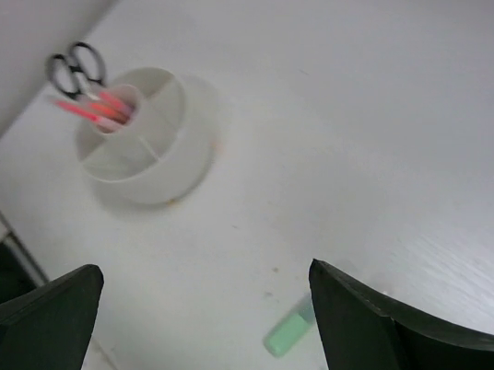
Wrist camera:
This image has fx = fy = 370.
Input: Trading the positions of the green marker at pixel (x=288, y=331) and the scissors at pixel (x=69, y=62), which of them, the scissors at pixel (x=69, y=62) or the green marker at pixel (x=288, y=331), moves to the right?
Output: the scissors
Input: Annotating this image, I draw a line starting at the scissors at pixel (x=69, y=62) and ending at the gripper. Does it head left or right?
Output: right
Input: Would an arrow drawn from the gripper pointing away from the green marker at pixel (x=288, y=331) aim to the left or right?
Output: left
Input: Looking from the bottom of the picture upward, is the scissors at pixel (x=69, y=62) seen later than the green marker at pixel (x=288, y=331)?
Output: yes
